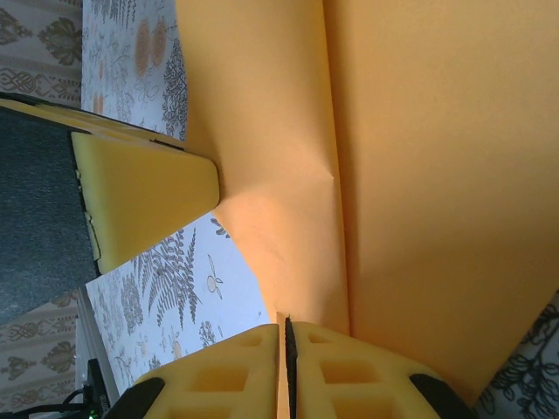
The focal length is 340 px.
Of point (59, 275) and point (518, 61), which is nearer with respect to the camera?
point (518, 61)

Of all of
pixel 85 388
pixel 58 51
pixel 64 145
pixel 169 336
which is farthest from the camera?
pixel 58 51

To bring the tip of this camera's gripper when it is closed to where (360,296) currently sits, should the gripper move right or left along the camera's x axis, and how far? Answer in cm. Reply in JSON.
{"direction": "right", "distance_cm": 1.8}

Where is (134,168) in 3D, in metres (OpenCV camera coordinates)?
(-0.038, -0.010, 0.087)

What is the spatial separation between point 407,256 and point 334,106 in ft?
0.136

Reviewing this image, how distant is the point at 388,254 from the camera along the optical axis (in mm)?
79

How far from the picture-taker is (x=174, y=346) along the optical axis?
20.3cm

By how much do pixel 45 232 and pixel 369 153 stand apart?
8.0 cm

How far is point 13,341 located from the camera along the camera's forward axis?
23.45 inches

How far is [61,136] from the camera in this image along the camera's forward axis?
78 millimetres

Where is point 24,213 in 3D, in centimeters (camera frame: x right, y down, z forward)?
(-6.2, 0.1, 8.1)

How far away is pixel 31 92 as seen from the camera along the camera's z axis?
514 mm

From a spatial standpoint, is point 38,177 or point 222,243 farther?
point 222,243

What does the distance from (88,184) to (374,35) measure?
0.248ft

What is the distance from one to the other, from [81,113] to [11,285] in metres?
0.060

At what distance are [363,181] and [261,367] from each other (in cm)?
4.7

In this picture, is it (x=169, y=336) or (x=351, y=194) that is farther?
(x=169, y=336)

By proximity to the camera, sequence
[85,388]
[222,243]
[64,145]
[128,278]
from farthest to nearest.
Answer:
[85,388], [128,278], [222,243], [64,145]

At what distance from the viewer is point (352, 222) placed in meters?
0.086

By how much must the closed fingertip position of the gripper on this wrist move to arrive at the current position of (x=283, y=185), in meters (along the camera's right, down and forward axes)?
(-0.001, -0.042, 0.001)

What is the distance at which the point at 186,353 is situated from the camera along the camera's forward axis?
18.7 cm

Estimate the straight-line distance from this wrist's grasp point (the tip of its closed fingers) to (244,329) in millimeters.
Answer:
47

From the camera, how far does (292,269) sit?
0.328 feet

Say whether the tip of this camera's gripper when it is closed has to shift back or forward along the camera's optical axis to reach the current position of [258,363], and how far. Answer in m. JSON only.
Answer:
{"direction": "back", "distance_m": 0.025}

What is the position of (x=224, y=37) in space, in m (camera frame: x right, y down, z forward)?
(-0.015, -0.046, 0.090)

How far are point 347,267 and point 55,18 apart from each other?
63.0 centimetres

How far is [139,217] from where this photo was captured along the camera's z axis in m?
0.089
